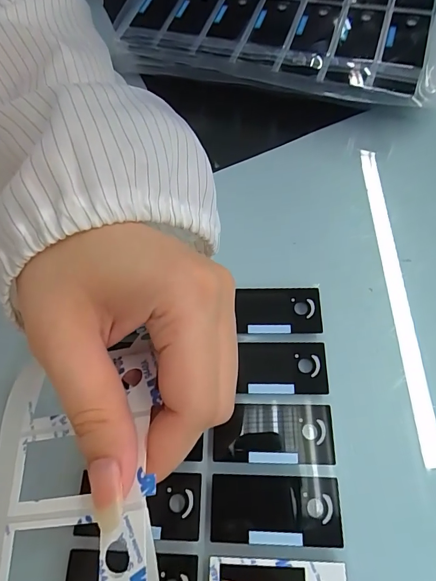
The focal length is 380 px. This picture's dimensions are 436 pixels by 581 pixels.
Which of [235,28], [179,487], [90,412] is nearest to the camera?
[90,412]

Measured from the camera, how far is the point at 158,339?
13.0 cm

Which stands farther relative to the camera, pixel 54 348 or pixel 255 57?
pixel 255 57

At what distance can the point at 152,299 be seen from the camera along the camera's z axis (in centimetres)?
12.7

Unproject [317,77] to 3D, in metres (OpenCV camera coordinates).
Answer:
(0.069, -0.148, 0.257)

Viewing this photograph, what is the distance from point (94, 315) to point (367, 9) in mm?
299

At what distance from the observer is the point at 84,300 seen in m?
0.133

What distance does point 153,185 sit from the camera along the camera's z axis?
0.507ft

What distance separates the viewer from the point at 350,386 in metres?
0.741

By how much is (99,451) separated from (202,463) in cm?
8.2

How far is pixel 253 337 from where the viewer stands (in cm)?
21.9

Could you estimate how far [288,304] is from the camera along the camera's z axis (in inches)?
8.89

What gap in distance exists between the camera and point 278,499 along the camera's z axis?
18.8 centimetres

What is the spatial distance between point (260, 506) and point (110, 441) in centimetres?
9.7

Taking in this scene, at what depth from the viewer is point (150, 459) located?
0.132 meters

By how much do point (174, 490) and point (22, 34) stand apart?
255 mm

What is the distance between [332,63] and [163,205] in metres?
0.186

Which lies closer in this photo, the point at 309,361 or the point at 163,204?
the point at 163,204

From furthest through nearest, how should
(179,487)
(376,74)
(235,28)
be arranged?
(235,28) > (376,74) > (179,487)

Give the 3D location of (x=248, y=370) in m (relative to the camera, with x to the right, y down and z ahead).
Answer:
(0.017, 0.043, 0.212)

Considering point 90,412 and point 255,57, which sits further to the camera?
point 255,57

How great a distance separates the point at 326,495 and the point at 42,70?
262 mm

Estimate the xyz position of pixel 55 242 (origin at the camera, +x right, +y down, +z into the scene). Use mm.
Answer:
(-57, -17, 134)
